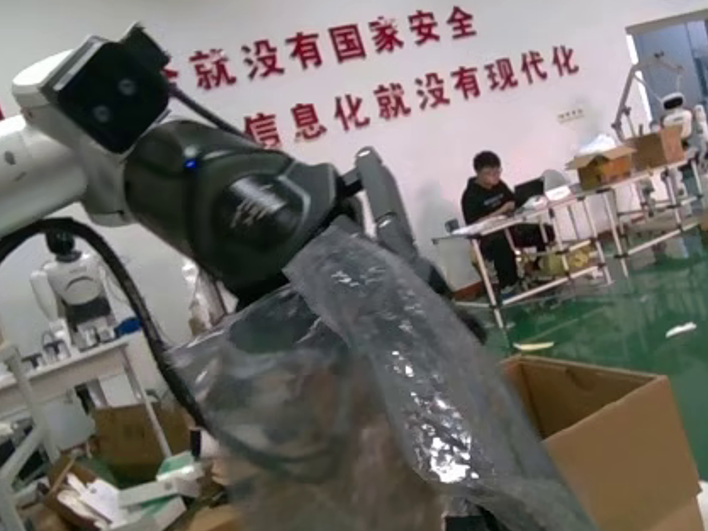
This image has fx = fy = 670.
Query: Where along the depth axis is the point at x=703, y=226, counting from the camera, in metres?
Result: 4.76 m
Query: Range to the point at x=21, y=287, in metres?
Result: 4.41 m
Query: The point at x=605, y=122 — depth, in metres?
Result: 5.88 m
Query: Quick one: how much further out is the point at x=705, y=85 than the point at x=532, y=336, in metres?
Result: 2.25 m
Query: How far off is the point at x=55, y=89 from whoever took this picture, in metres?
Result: 0.35 m
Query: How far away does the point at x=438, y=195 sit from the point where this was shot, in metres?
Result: 5.42 m
